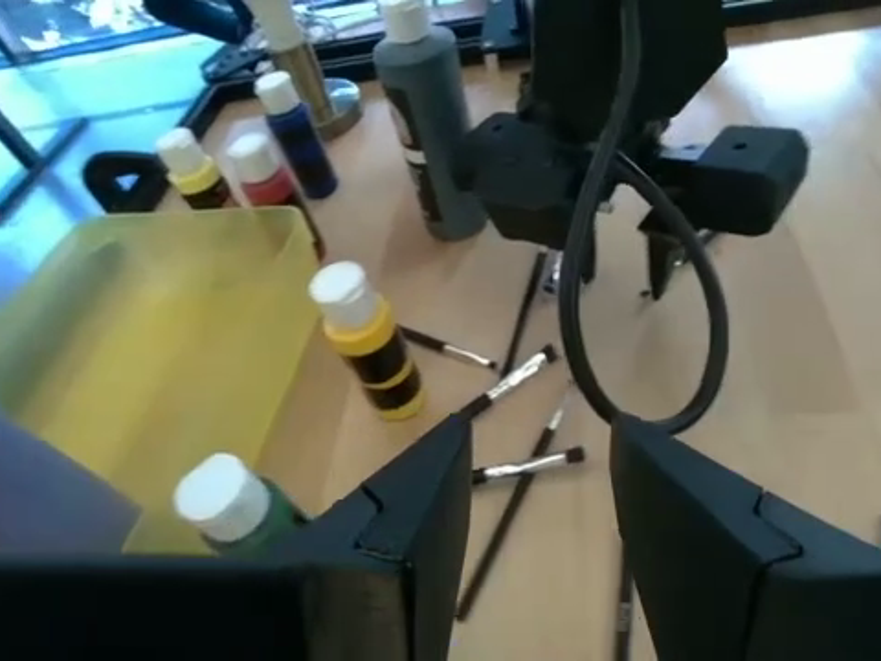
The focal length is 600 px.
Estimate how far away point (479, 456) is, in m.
0.319
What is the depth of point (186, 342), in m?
0.421
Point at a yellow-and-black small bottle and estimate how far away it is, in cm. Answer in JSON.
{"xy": [362, 333], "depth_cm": 29.0}
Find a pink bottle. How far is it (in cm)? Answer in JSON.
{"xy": [268, 186], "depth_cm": 39.7}
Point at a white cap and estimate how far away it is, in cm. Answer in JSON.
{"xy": [219, 496], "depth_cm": 21.5}
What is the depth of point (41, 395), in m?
0.396
